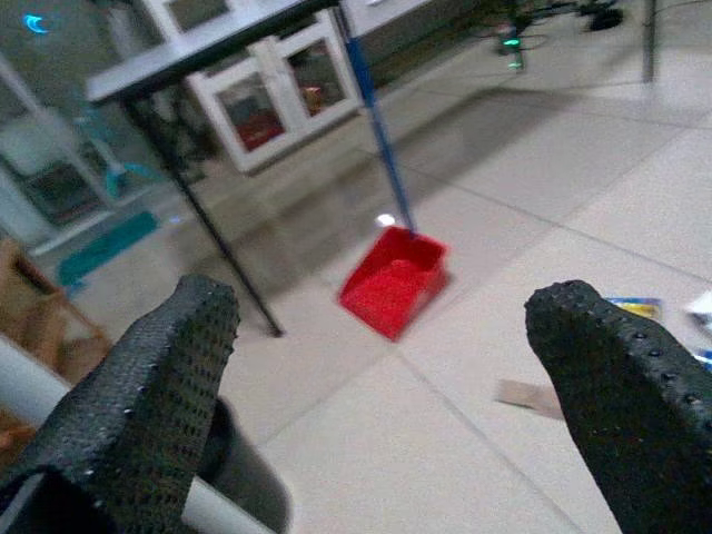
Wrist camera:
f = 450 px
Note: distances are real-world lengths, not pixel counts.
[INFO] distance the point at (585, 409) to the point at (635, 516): 1.8 centimetres
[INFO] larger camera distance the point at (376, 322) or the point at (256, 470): The point at (376, 322)
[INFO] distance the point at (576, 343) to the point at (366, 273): 116.3 centimetres
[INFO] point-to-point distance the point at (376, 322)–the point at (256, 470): 47.2 centimetres
